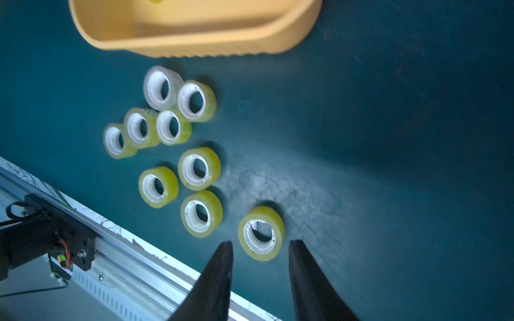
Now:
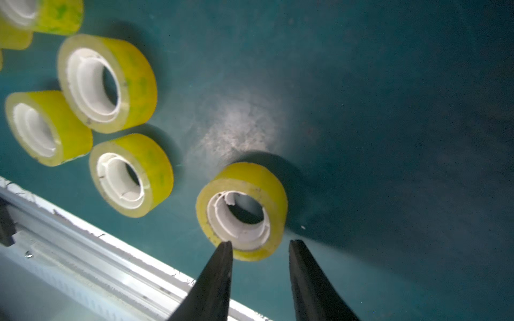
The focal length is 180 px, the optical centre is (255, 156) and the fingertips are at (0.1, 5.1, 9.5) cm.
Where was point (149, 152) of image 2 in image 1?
[213, 200]
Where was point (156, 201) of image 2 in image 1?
[214, 228]
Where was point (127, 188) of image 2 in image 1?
[197, 221]
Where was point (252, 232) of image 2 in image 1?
[265, 245]
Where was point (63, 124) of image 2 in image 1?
[170, 185]
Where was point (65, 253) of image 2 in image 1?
[130, 275]
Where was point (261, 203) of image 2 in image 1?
[271, 226]
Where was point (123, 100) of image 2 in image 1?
[209, 175]
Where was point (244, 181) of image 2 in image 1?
[262, 214]
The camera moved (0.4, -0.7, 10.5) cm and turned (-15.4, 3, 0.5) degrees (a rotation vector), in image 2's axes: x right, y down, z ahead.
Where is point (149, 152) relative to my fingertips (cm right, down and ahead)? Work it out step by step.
Match in image 1: (213, 200)
Lens distortion: small
Without the rotation = (213, 200) rotated by (15.4, -3, -0.5) degrees = (204, 151)
Parallax in x = 204 − 149 = 55 px
Pixels from centre = 204 − 255 = -51 px
Depth = (focal length × move right − pixels from centre × move ahead) ÷ parallax = (180 × 0.4 − (-51) × 10.5) ÷ 55 = (72 − (-535.5)) ÷ 55 = 607.5 ÷ 55 = 11.0 cm
Right of the camera = (x − centre x) × depth ÷ focal length = (149 − 255) × 11.0 ÷ 180 = -6.5 cm
Down from the camera = (y − centre y) × depth ÷ focal length = (152 − 156) × 11.0 ÷ 180 = -0.2 cm
From the fingertips = (right, down, depth) − fingertips = (-6.5, -0.2, 11.0) − (0.1, 5.1, 9.5) = (-6.6, -5.3, 1.5) cm
Is that point where the fingertips would close? no
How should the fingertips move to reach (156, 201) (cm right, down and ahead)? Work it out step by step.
Match in image 1: (214, 228)
Lens distortion: small
Without the rotation = (214, 228) rotated by (15.4, -3, -0.5) degrees = (207, 177)
Parallax in x = 207 − 156 = 51 px
Pixels from centre = 207 − 255 = -48 px
Depth = (focal length × move right − pixels from centre × move ahead) ÷ parallax = (180 × 0.4 − (-48) × 10.5) ÷ 51 = (72 − (-504)) ÷ 51 = 576 ÷ 51 = 11.3 cm
Right of the camera = (x − centre x) × depth ÷ focal length = (156 − 255) × 11.3 ÷ 180 = -6.2 cm
Down from the camera = (y − centre y) × depth ÷ focal length = (201 − 156) × 11.3 ÷ 180 = 2.8 cm
From the fingertips = (right, down, depth) − fingertips = (-6.2, 2.8, 11.3) − (0.1, 5.1, 9.5) = (-6.3, -2.3, 1.8) cm
Is that point where the fingertips would close? no
